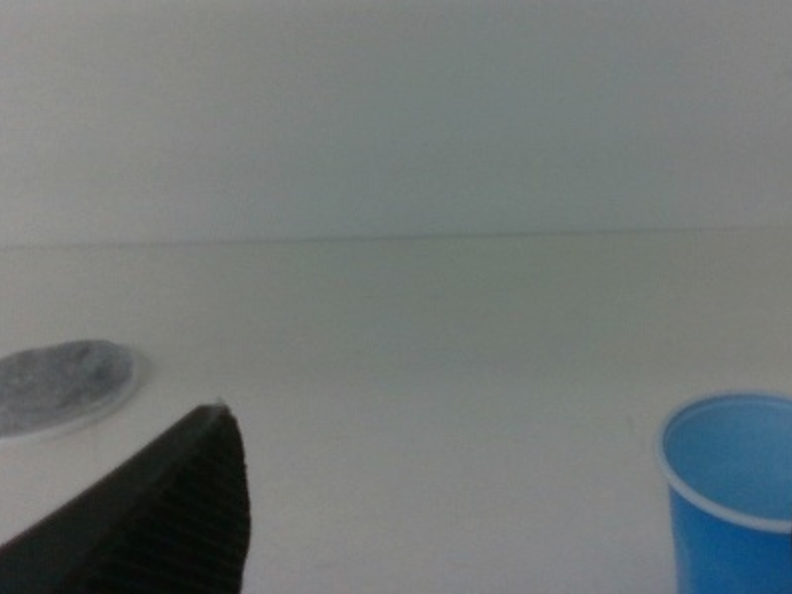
Prompt: fingertips—the cup located at (742, 488) distance?
[1] 53.3 cm
[2] 22.8 cm
[3] 34.8 cm
[4] 14.9 cm
Response: 2

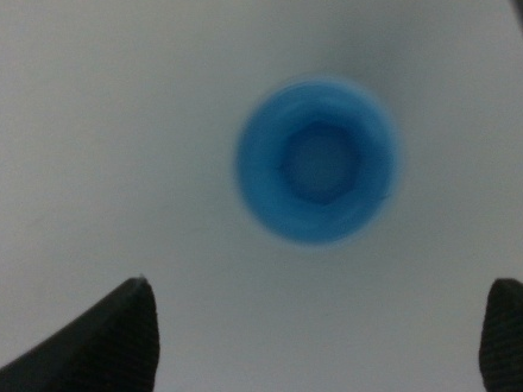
Prompt: fingertips—the cup located at (316, 162) distance?
[1] 27.8 cm
[2] 18.6 cm
Response: 2

